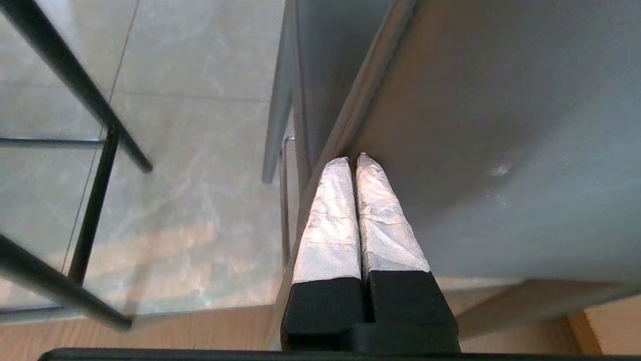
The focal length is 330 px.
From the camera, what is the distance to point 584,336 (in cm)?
72.7

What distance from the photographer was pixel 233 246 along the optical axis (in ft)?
2.45

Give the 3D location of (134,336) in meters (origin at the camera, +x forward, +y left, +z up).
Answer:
(0.626, 0.361, -0.291)

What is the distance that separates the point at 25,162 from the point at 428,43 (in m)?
0.99

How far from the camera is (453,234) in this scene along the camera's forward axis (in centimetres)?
19.7

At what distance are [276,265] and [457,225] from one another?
60.4 centimetres

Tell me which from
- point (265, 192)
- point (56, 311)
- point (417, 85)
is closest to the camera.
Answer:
point (417, 85)

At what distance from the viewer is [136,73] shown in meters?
0.97

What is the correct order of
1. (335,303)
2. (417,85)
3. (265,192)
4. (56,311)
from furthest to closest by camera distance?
(265,192), (56,311), (417,85), (335,303)

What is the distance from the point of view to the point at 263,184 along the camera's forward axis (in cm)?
84.8

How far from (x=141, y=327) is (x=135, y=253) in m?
0.15

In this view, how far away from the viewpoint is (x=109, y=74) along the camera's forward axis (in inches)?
37.30

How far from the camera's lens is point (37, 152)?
785 millimetres

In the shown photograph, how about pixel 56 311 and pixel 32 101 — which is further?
pixel 32 101

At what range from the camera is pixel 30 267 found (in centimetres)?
38.4

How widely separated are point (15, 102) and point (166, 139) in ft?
1.28

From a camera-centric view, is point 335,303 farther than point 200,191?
No

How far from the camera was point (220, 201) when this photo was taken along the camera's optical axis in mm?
801

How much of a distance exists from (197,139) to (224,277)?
0.40m

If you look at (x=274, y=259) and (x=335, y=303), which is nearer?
(x=335, y=303)

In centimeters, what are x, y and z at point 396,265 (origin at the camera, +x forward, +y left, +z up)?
(8.5, -2.0, -2.1)

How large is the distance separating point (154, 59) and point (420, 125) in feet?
3.67

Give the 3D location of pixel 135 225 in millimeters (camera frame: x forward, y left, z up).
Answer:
(732, 419, -89)
